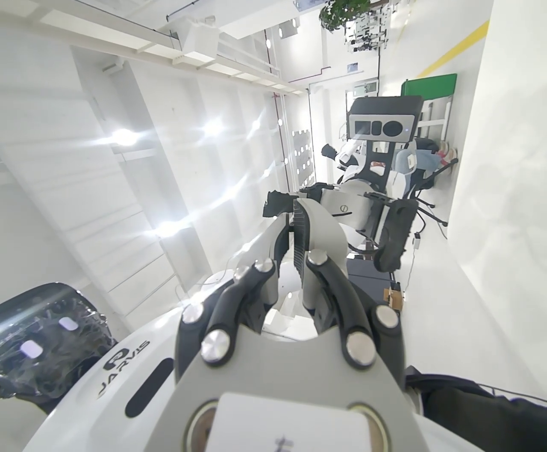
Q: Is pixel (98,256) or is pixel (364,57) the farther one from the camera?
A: pixel (364,57)
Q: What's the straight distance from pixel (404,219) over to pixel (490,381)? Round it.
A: 7 feet
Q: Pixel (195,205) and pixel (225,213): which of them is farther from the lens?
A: pixel (225,213)
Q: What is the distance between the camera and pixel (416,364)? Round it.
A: 9 feet
